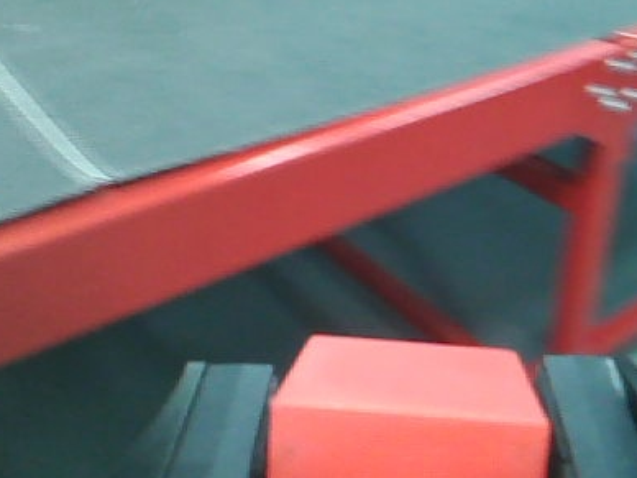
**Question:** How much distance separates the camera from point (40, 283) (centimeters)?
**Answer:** 64.5 centimeters

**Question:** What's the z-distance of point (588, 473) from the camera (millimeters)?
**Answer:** 89 millimeters

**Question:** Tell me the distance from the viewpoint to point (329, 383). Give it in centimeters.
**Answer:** 10.9 centimeters

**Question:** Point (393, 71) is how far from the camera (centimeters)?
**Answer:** 86.8 centimeters

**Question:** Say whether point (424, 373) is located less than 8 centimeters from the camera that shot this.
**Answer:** No

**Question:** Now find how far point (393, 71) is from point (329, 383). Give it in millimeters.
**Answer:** 789 millimeters

